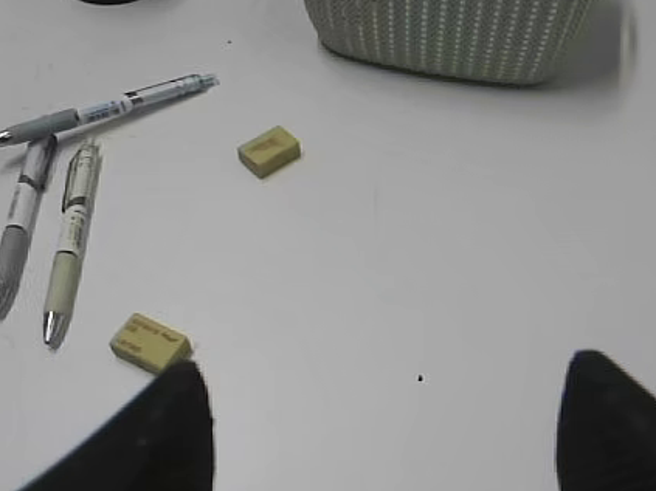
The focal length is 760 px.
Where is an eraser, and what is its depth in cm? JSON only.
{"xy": [148, 344], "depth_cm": 36.8}
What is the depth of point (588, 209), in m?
0.447
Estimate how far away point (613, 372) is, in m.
0.112
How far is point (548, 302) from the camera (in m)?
0.404
